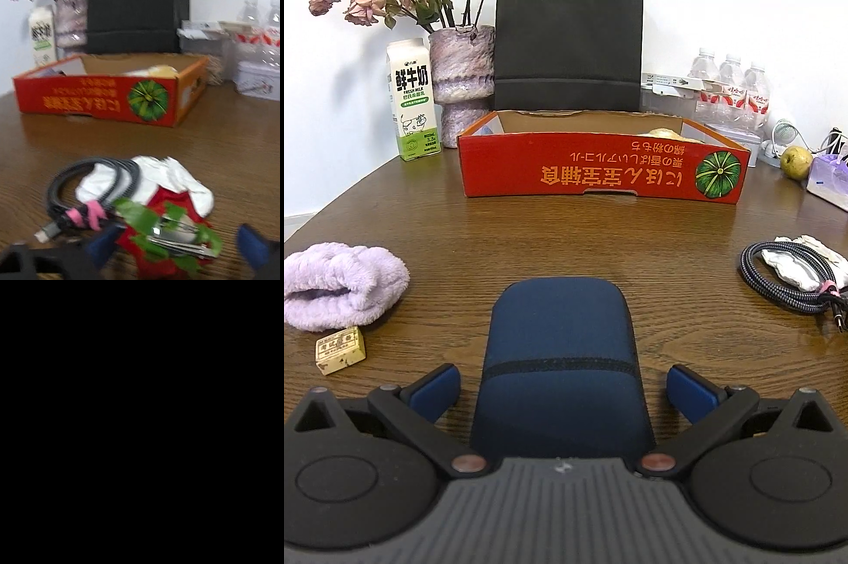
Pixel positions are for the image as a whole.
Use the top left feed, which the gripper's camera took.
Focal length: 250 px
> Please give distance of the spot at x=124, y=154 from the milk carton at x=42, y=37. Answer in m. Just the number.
0.552
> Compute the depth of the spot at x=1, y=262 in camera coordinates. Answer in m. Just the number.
0.069
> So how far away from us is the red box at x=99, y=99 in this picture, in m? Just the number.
0.358
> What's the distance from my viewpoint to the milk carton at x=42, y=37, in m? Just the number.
0.635
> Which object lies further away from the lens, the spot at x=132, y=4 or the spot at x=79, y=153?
spot at x=132, y=4
